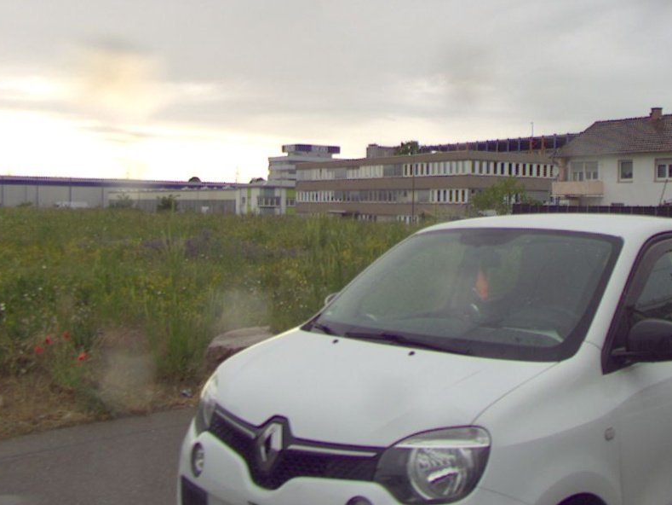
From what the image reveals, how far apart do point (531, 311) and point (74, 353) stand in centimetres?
384

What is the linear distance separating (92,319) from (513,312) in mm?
4973

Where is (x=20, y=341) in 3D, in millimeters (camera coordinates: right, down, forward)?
(-2758, 743, 7353)

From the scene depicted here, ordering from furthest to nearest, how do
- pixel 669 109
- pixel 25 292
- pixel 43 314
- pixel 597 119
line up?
pixel 597 119
pixel 669 109
pixel 25 292
pixel 43 314

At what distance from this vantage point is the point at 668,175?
54254 millimetres

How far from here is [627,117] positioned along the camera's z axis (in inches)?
2417

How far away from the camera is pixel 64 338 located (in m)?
7.21

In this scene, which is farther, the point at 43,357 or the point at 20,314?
the point at 20,314

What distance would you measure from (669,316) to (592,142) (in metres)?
59.0

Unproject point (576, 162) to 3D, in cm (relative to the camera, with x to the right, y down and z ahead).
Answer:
(1711, -624, 6065)

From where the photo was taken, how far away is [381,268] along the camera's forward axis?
4056 mm

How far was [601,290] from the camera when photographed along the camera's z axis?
3.26 metres

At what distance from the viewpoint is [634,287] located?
130 inches

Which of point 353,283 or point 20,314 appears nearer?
point 353,283

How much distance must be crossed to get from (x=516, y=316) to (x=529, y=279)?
220mm

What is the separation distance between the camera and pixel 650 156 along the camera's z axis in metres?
55.2

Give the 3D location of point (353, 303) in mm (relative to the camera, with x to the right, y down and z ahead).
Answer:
(83, 231, 4045)

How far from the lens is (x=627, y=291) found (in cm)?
321

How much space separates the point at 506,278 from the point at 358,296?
3.40 feet

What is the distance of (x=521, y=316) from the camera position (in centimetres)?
461

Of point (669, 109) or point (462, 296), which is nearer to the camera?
point (462, 296)

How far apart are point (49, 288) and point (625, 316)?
21.8ft

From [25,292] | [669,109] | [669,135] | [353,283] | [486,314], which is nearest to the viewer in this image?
[353,283]
